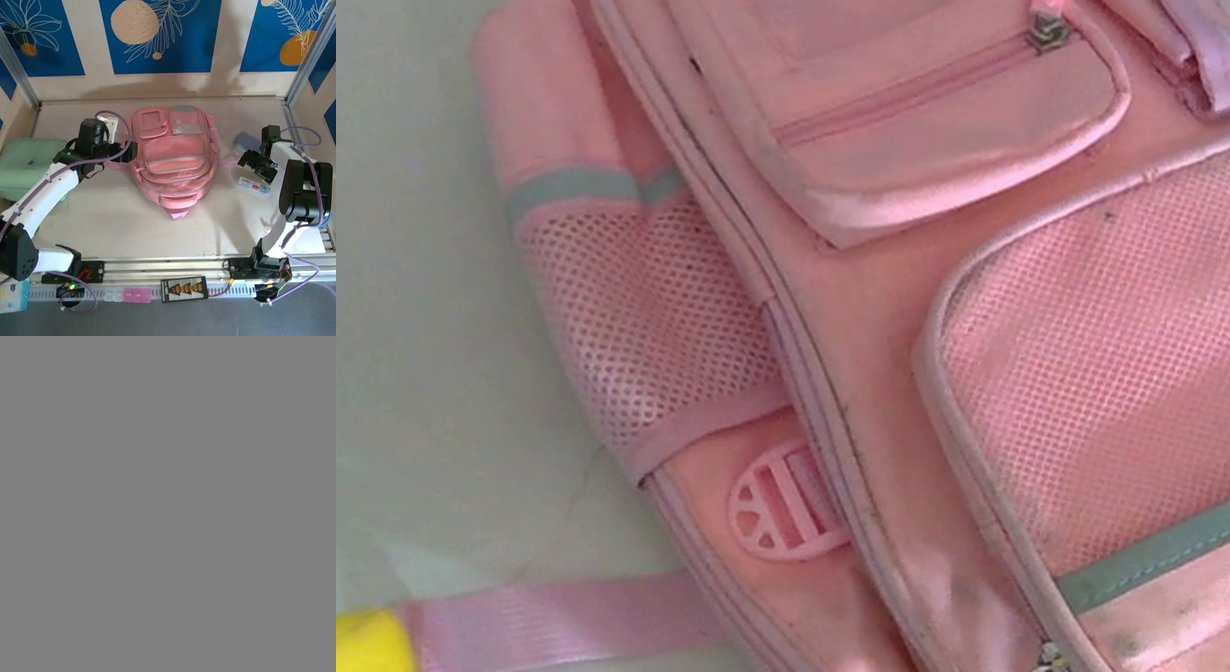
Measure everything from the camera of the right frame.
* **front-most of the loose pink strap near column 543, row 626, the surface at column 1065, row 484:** surface at column 1065, row 484
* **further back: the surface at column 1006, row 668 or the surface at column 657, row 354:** surface at column 657, row 354
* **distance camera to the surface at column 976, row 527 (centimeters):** 21.4
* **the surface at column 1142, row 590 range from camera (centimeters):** 19.3
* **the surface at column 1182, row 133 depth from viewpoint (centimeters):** 24.4
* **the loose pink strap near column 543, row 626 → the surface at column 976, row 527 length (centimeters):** 14.6
